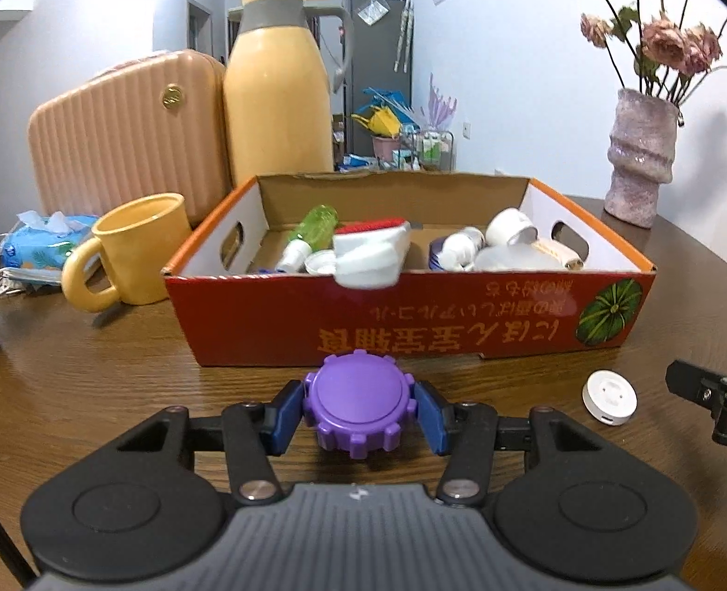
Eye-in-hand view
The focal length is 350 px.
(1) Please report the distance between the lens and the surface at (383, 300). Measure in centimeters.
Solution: It's about 18.1 centimeters away.
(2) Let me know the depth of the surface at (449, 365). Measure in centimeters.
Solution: Maybe 21.3 centimeters.
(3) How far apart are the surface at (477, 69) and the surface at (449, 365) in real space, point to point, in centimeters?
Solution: About 174.6 centimeters apart.
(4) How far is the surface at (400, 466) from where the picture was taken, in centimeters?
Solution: I'd estimate 15.6 centimeters.
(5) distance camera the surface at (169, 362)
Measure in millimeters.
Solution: It's about 215 millimeters away.
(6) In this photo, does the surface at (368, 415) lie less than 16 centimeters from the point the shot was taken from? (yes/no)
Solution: yes
